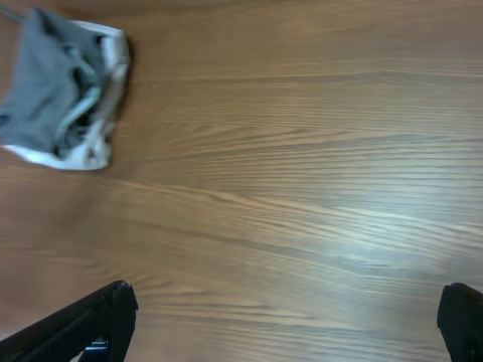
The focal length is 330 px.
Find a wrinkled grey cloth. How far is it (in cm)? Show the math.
Location: (38, 121)
Edges: (26, 147), (75, 25)
Apparent size = sqrt((75 - 26)^2 + (147 - 25)^2) = 131 px
Physical size: about 26.8 cm
Distance = focal length * physical size / apparent size = 330 * 26.8 / 131 = 67.5 cm
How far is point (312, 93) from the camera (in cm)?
54.5
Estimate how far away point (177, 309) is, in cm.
54.7
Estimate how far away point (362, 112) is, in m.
0.51
